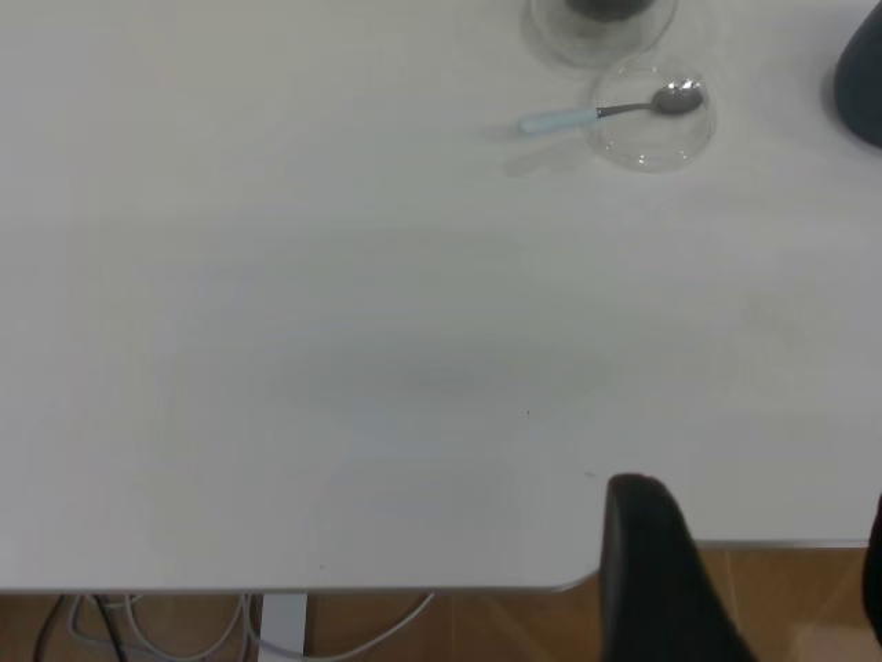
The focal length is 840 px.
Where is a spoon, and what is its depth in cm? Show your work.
Position in the image: (681, 97)
Edges: (524, 133), (702, 92)
Span in the image = sqrt((702 - 524)**2 + (133 - 92)**2) = 183 px
Physical span ~ 12.9 cm
Depth = focal length * physical span / span in the image = 840 * 12.9 / 183 = 59.2 cm
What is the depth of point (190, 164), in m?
0.569
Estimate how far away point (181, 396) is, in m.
0.504
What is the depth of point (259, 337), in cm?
52.0
